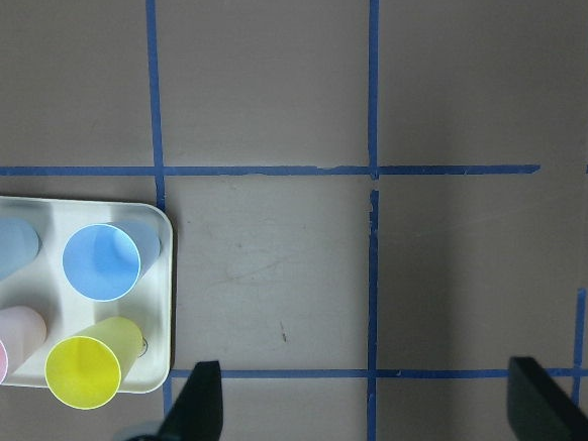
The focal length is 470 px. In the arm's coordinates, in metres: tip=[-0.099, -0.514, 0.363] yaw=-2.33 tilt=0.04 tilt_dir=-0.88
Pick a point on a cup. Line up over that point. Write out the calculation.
Cup: at (106, 256)
Spot straight below the gripper: (338, 227)
Gap right in the image ≈ -0.250 m
Gap up in the image ≈ -0.022 m
Image right, in the arm's axes = (cos(yaw), sin(yaw)) = (cos(-2.33), sin(-2.33)) = (-0.688, -0.725)
Image up, in the arm's axes = (-sin(yaw), cos(yaw)) = (0.725, -0.688)
Move = gap right × image right + gap up × image up = -0.250 × (-0.688, -0.725) + (-0.022) × (0.725, -0.688) = (0.156, 0.196) m
Goal = tip + move = (-0.099, -0.514) + (0.156, 0.196) = (0.057, -0.318) m
Length of the move = √(0.156² + 0.196²) = 0.251 m
Lined up to begin with (within 0.02 m)? 0.251 ≥ 0.02, so no
